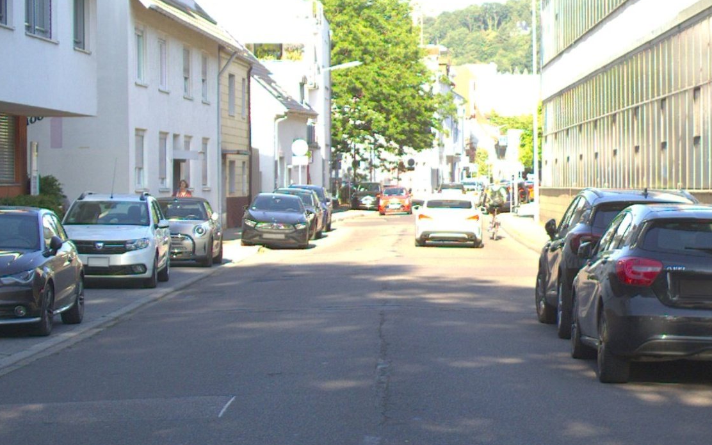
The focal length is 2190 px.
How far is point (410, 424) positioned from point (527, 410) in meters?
1.55

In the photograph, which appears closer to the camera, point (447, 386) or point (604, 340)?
point (447, 386)

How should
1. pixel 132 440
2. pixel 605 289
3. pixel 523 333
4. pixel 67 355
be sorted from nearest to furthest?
1. pixel 132 440
2. pixel 605 289
3. pixel 67 355
4. pixel 523 333

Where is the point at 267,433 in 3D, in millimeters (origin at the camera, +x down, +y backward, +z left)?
(1314, -13759, 550)

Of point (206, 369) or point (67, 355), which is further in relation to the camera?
point (67, 355)

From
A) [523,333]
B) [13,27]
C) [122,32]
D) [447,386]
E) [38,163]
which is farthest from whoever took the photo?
[122,32]

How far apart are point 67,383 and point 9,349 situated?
13.7ft

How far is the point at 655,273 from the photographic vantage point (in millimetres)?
17017

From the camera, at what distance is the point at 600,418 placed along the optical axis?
14.8m

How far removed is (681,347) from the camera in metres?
16.9

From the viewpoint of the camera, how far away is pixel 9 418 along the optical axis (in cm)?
1489

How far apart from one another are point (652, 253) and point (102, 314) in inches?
466

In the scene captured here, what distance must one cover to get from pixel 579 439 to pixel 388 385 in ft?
11.1

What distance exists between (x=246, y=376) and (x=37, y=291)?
628cm

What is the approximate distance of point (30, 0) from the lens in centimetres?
4217

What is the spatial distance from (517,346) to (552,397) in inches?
209

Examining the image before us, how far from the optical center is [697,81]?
140ft

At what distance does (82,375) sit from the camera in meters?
18.4

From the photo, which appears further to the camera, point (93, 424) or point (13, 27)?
point (13, 27)

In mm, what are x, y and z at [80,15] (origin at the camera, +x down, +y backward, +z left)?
(-4347, -46552, 5813)

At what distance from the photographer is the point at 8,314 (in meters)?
23.5

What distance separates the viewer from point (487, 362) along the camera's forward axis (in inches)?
767

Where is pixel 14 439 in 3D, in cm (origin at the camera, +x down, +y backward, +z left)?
(134, -1368, 212)
